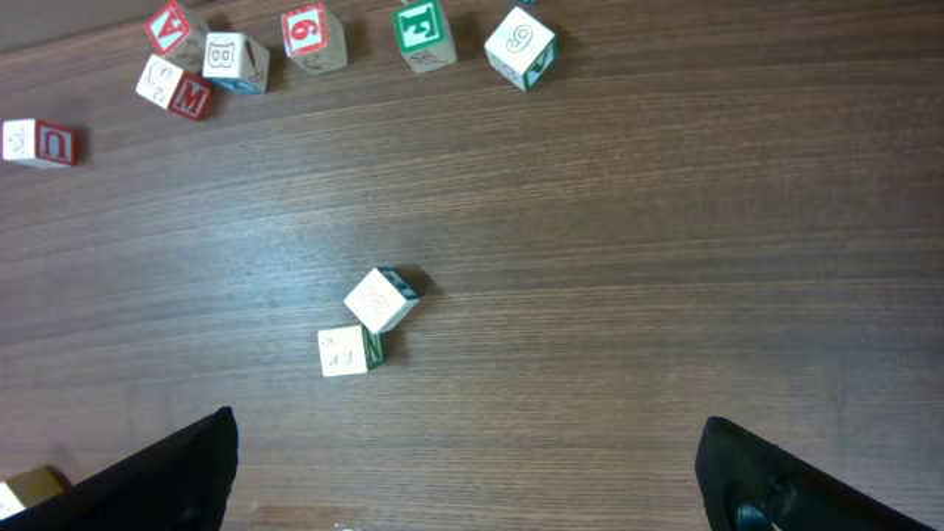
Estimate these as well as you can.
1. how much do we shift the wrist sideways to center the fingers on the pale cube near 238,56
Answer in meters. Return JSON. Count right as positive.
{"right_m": -0.154}
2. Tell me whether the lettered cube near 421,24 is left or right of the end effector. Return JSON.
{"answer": "left"}
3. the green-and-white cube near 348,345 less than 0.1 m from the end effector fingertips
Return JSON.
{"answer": false}
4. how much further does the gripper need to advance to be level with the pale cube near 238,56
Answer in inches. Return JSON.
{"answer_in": 10.7}
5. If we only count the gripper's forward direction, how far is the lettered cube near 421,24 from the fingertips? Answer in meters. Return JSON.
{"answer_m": 0.253}
